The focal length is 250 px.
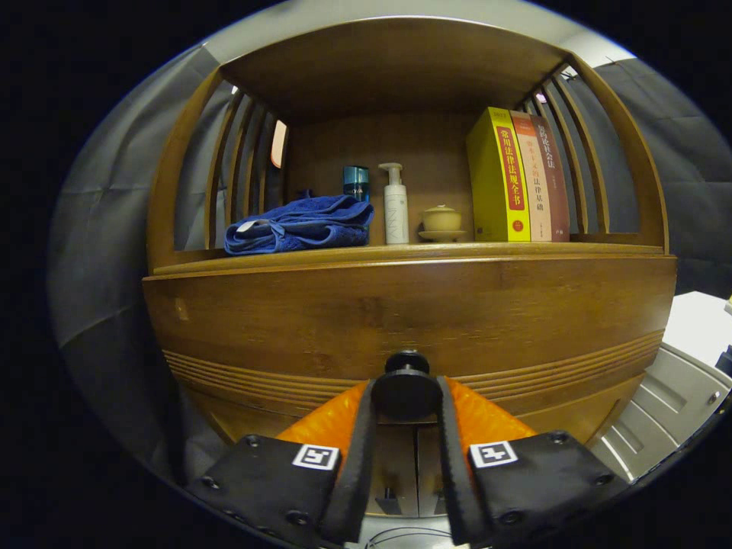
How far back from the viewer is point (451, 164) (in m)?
0.53

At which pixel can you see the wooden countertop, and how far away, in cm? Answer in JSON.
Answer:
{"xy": [583, 248], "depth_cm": 12.2}

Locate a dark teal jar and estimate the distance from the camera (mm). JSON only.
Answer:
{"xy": [355, 183], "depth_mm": 455}

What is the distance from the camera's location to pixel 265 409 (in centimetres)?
17.4

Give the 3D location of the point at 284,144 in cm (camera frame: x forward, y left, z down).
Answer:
(53.7, 22.6, -37.9)

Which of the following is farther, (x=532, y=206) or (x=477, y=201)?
(x=477, y=201)

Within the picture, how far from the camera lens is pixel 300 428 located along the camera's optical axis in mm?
85

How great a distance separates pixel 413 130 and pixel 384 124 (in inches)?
3.08

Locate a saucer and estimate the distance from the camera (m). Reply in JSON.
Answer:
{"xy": [441, 236], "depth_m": 0.454}

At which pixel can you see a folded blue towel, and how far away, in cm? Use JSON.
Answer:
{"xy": [301, 225], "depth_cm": 27.3}

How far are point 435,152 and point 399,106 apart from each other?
17.8cm

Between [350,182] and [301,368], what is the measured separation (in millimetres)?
404

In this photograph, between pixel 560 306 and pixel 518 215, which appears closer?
pixel 560 306

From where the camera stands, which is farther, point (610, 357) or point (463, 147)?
point (463, 147)

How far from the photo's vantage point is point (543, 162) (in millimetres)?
302

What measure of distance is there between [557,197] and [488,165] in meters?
0.14

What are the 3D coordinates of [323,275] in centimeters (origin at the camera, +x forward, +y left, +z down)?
(15.0, 2.6, 0.1)

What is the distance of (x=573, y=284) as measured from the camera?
0.12 meters

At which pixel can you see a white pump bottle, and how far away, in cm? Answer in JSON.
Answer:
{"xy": [396, 204], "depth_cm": 48.0}

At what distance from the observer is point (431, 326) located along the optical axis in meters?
0.14

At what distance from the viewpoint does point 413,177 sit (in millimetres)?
548

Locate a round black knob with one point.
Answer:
[406,387]

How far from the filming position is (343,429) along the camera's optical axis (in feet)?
0.28
